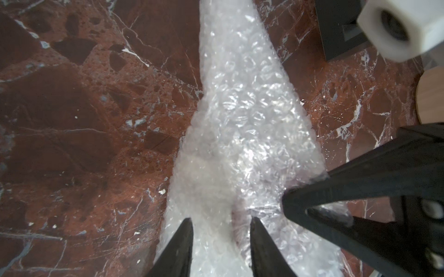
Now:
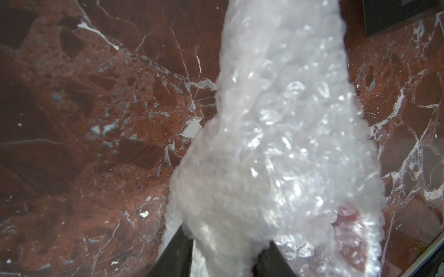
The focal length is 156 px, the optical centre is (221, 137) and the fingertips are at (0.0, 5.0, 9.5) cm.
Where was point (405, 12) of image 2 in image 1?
[349, 44]
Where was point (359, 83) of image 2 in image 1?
[325, 95]
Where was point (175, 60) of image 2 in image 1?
[188, 74]
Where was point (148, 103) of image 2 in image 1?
[168, 105]
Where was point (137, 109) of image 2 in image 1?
[160, 109]
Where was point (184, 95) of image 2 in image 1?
[194, 100]
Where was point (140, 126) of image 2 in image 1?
[162, 121]
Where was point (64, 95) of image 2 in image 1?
[109, 97]
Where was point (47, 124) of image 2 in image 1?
[95, 118]
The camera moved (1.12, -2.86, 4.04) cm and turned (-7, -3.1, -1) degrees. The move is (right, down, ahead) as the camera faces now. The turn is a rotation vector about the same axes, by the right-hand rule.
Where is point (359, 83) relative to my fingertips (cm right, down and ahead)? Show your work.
Match in image 1: (325, 95)
Lens distortion: small
With the camera's turn undone = (325, 95) rotated by (7, 3.1, 1) degrees = (343, 74)
Parallax in x = 343 - 359 = -16 px
Pixels from centre = 343 - 221 = 122 px
Depth = (focal length * move right - pixels from centre * move ahead) / parallax = (156 * 1.12 - 122 * 4.04) / (-16) = (174.72 - 492.88) / (-16) = -318.16 / (-16) = 19.9 cm
Right of the camera ~ 17.8 cm
Down from the camera ~ -6.5 cm
Offset = (right, down, depth) - fingertips = (17.8, -6.5, 19.9) - (0.0, 5.0, 9.5) = (17.8, -11.5, 10.4) cm
Between the fingers? no
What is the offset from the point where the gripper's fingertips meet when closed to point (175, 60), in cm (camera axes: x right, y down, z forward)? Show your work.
Match in image 1: (188, 74)
Lens distortion: small
With the camera's turn undone = (188, 74) rotated by (7, 3.1, 1) degrees = (196, 51)
Parallax in x = 196 - 175 = 21 px
Pixels from centre = 196 - 221 = -25 px
Depth = (focal length * move right - pixels from centre * move ahead) / parallax = (156 * 1.12 - (-25) * 4.04) / 21 = (174.72 - (-101)) / 21 = 275.72 / 21 = 13.1 cm
Right of the camera ~ -3.8 cm
Down from the camera ~ -6.1 cm
Offset = (right, down, depth) - fingertips = (-3.8, -6.1, 13.1) - (0.0, 5.0, 9.5) = (-3.8, -11.1, 3.6) cm
Between the fingers? no
